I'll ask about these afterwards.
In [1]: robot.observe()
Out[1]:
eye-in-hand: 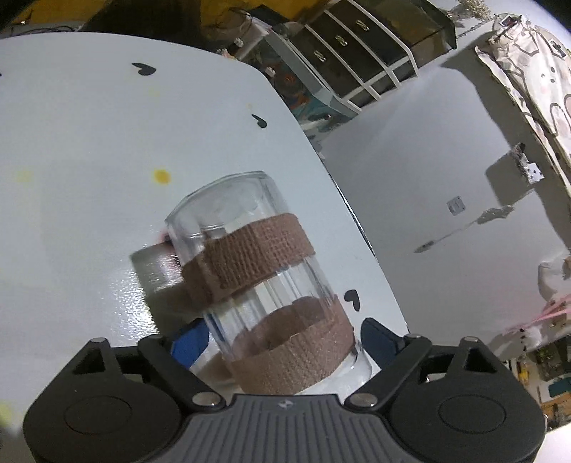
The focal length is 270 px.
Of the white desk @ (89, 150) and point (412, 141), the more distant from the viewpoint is point (412, 141).
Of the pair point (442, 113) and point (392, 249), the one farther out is point (392, 249).
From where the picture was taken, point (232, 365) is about 12.1 cm away.
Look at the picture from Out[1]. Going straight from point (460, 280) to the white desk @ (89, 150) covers 99.6 cm.
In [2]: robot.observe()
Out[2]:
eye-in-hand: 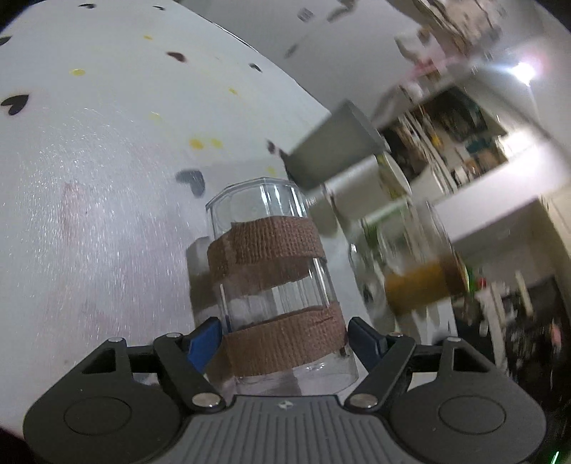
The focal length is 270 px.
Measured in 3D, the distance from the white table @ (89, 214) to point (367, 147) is 26.3 cm.
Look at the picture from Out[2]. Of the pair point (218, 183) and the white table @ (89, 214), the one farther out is point (218, 183).
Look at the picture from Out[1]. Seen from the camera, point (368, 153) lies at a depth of 86.6 cm.
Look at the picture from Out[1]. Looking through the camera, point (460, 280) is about 77.8 cm away.
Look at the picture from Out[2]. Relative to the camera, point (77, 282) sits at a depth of 11.7 cm.
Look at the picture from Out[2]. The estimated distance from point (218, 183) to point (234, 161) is 4.2 cm.
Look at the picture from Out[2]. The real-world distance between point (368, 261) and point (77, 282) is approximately 32.2 cm.
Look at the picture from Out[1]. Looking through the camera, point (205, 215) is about 12.5 cm away.
